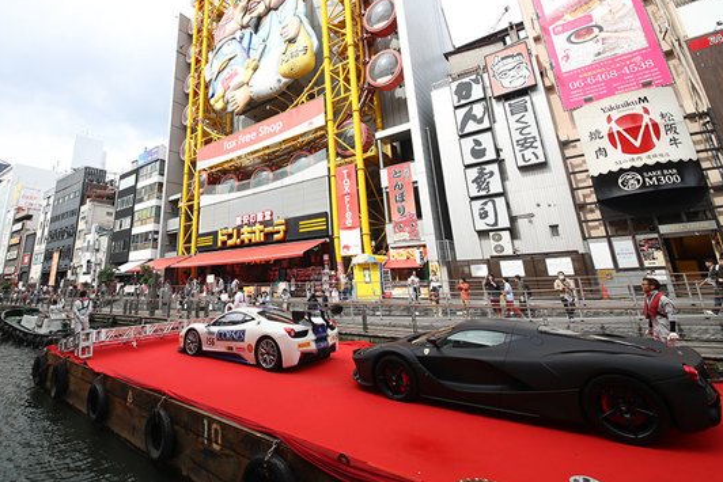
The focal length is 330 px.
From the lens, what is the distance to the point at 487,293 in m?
12.3

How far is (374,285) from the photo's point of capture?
16.4 metres

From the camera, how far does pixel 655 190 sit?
13.8m

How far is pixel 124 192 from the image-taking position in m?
43.0

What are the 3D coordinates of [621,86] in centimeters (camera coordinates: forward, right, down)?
(1468, 1186, -709)

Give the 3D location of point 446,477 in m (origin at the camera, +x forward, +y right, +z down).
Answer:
(2.74, 0.70, 1.94)

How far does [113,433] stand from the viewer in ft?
20.4

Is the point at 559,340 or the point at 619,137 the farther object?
the point at 619,137

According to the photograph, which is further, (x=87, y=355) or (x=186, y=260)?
(x=186, y=260)

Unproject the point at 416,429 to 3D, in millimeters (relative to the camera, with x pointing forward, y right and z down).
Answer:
(3690, 612, 2100)

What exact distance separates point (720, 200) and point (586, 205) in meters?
4.51

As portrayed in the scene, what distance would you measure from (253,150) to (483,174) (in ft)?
62.1

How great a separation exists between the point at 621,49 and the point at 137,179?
1921 inches

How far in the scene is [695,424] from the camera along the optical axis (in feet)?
9.73

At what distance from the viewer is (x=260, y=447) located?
11.9 feet

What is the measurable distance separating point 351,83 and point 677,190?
1933 centimetres

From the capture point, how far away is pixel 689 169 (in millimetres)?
13364

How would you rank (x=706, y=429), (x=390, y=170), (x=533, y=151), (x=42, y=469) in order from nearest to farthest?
(x=706, y=429) → (x=42, y=469) → (x=533, y=151) → (x=390, y=170)

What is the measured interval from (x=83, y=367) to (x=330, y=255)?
1587cm

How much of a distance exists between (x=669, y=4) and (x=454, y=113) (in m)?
10.2

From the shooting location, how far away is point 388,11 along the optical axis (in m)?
23.6

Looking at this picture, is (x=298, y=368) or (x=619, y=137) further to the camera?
(x=619, y=137)

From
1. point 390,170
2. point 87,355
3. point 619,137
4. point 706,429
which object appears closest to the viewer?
point 706,429
